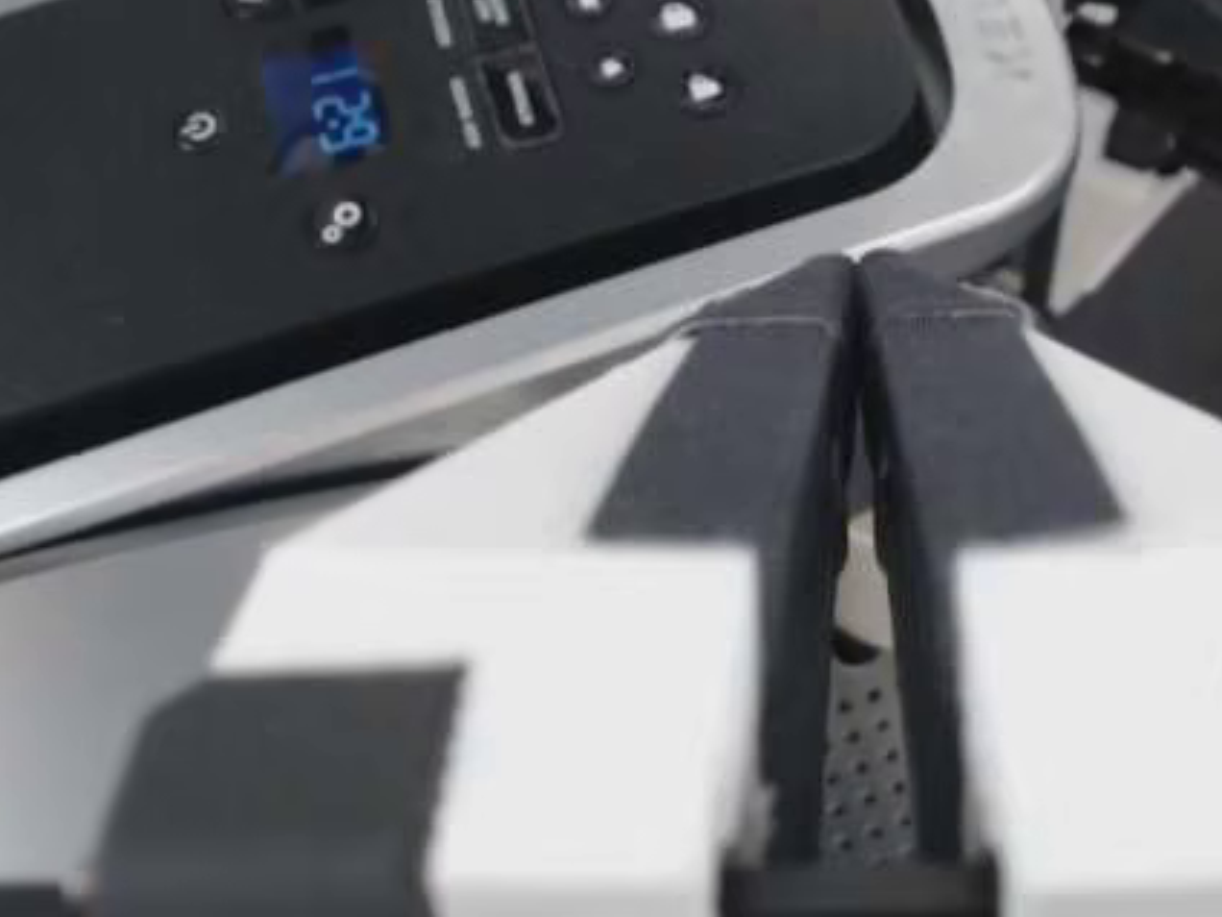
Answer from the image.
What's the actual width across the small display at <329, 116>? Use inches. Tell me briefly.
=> For the small display at <329, 116>, the width is 0.7 in.
